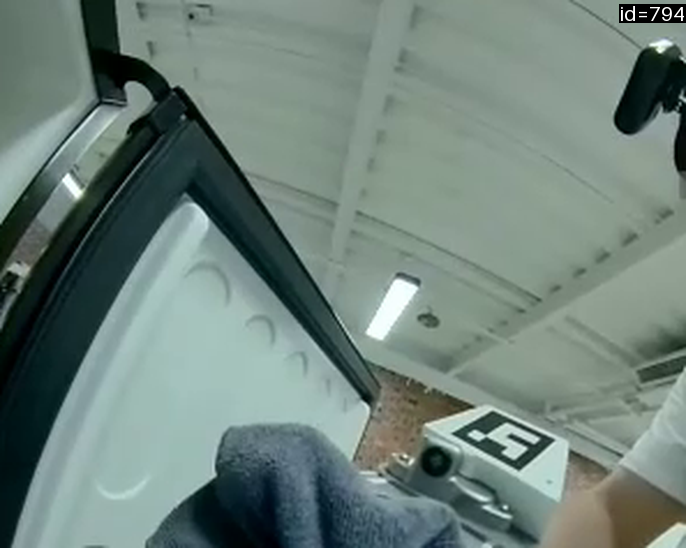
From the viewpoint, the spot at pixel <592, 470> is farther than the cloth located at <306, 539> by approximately 9.3 ft.
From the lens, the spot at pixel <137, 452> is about 0.5 ft away.
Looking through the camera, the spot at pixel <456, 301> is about 10.1 ft away.
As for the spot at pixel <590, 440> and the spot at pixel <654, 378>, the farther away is the spot at pixel <590, 440>.
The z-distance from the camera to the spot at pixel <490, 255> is 8.3 ft.
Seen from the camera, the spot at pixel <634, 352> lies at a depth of 7.7 ft.
